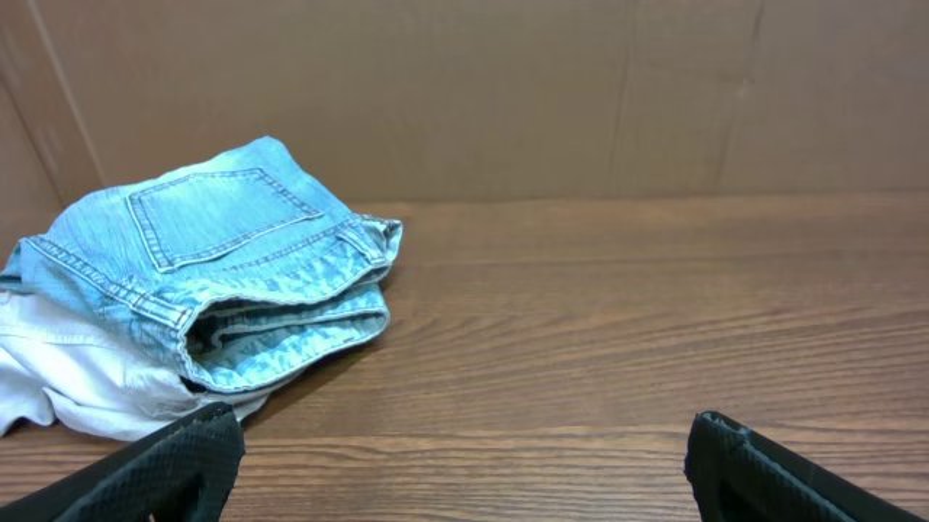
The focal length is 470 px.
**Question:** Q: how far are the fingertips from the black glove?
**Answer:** I can't spot any black glove.

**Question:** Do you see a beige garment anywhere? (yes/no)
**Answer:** Yes

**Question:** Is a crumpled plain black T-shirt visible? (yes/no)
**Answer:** No

